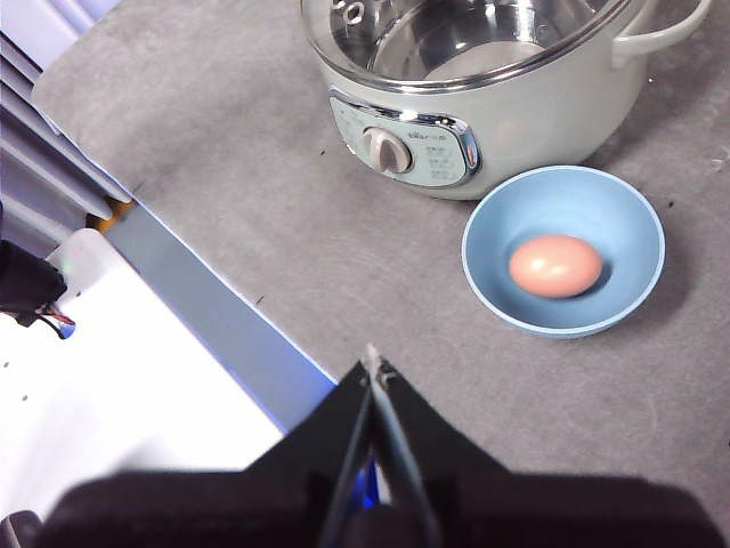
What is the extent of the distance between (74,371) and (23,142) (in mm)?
1241

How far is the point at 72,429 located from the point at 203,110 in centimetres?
35.1

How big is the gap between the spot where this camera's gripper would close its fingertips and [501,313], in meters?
0.20

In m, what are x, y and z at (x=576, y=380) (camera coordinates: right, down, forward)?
(0.134, 0.072, 0.341)

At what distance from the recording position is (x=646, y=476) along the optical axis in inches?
12.07

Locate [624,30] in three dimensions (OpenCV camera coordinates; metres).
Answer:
(0.147, -0.142, 0.304)

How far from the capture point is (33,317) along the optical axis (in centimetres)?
50.4

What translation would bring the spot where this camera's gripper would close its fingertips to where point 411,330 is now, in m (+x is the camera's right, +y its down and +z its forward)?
(0.028, 0.018, 0.258)

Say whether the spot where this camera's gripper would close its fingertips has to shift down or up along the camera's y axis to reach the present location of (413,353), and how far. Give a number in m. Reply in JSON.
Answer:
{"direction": "down", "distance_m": 0.034}

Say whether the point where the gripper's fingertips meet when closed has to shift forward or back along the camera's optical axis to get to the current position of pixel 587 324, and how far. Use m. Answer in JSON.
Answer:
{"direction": "forward", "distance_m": 0.198}

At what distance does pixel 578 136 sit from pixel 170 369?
1.226 ft

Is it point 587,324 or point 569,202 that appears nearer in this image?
point 587,324

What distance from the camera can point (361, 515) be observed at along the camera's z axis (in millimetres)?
75

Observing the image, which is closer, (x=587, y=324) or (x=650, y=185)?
(x=587, y=324)

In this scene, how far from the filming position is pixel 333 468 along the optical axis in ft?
0.26

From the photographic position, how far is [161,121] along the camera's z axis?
1.936ft

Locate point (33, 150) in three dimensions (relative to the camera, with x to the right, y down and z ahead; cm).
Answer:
(-94.7, -34.0, 143.5)

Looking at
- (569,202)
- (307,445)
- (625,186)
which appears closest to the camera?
(307,445)

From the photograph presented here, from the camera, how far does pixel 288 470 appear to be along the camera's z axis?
78mm

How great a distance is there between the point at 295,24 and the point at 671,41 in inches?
16.85

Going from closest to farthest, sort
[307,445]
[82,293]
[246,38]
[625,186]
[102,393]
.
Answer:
1. [307,445]
2. [625,186]
3. [102,393]
4. [82,293]
5. [246,38]

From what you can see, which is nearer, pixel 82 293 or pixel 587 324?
pixel 587 324

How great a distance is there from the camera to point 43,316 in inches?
19.83

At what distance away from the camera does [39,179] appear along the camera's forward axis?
4.892 ft

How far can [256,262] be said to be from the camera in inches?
18.21

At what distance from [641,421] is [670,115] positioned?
24.2 centimetres

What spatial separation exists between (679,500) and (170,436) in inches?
16.75
